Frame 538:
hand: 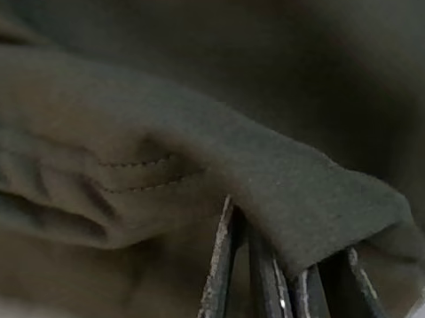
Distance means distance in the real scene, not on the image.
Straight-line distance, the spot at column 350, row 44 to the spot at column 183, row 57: 0.061 meters.
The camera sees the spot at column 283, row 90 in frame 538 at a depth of 0.211 meters.
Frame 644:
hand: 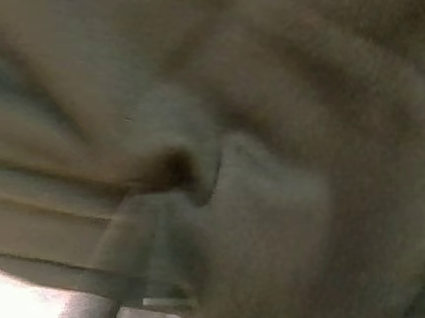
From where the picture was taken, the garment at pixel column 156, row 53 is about 0.115 meters away.
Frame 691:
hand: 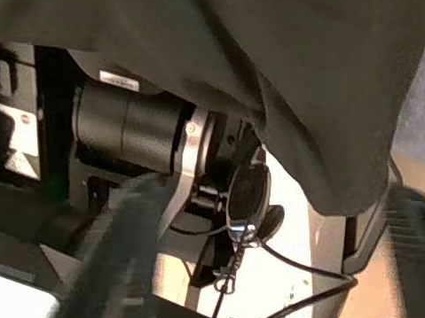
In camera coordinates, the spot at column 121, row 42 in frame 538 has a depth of 0.221 meters.
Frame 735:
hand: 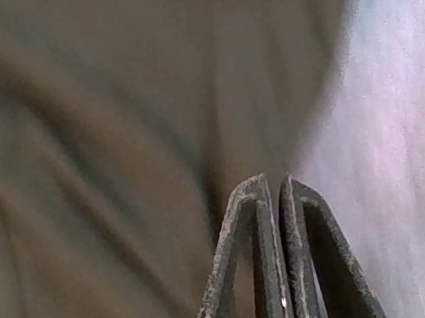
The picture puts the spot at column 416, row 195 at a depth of 0.165 meters.
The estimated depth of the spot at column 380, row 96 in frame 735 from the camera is 0.165 meters.
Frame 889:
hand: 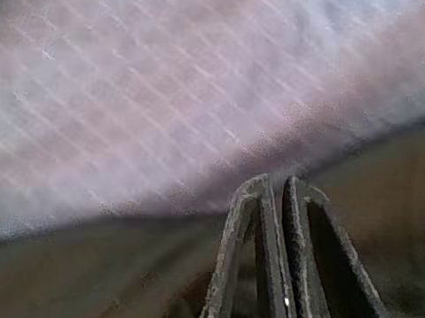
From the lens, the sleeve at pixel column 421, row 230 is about 0.201 meters away.
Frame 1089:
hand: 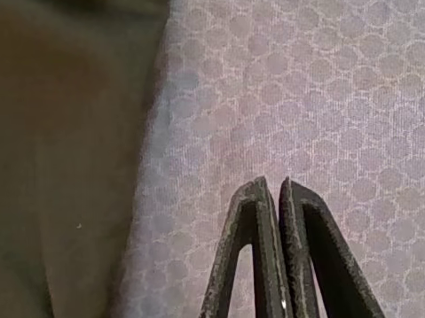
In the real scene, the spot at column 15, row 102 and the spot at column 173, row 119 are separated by 0.056 meters, point to point.
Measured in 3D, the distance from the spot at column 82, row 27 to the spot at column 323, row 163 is 0.084 meters.
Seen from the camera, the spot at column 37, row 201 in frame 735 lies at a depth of 0.172 meters.
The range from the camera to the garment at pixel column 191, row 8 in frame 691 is 0.154 meters.
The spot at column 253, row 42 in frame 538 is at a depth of 0.209 meters.
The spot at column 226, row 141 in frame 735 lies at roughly 0.160 meters from the camera.
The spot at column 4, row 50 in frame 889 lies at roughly 0.169 meters from the camera.
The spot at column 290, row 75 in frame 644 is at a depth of 0.111 meters.
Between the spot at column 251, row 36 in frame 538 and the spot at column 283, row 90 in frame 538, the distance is 0.023 meters.
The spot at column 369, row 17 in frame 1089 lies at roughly 0.166 meters from the camera.
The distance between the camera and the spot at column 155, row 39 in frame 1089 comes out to 0.176 meters.
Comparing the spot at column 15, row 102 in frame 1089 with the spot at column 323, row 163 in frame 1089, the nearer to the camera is the spot at column 323, row 163 in frame 1089.
